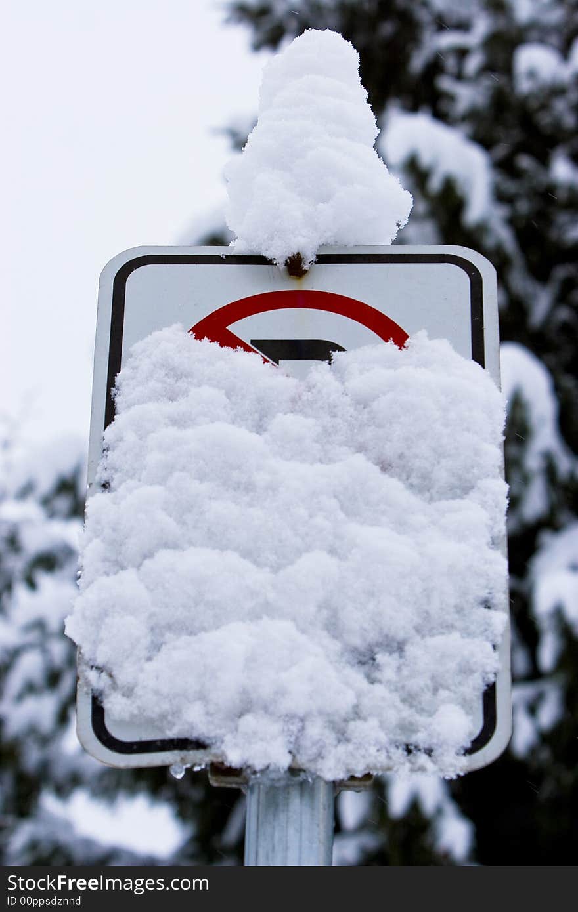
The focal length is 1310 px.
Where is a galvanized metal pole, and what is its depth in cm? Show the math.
Location: (289, 823)
Edge pixels: (245, 861), (332, 785)
Apparent size = √((332 - 245)² + (861 - 785)²) = 116 px
Physical size ≈ 7.9 cm
Distance = focal length · physical size / apparent size = 1310 · 7.9 / 116 = 89.2 cm
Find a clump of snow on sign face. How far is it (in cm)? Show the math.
Location: (301, 553)
Edge pixels: (158, 334), (439, 771)
Apparent size = √((439 - 158)² + (771 - 334)²) = 520 px
Physical size ≈ 35.5 cm
Distance = focal length · physical size / apparent size = 1310 · 35.5 / 520 = 89.4 cm
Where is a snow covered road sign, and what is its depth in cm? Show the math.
Location: (289, 341)
Edge pixels: (180, 760), (322, 250)
Apparent size = √((322 - 180)² + (760 - 250)²) = 529 px
Physical size ≈ 39.9 cm
Distance = focal length · physical size / apparent size = 1310 · 39.9 / 529 = 98.8 cm
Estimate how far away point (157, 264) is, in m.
1.018
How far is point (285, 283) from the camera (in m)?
0.995
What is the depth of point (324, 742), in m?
0.852
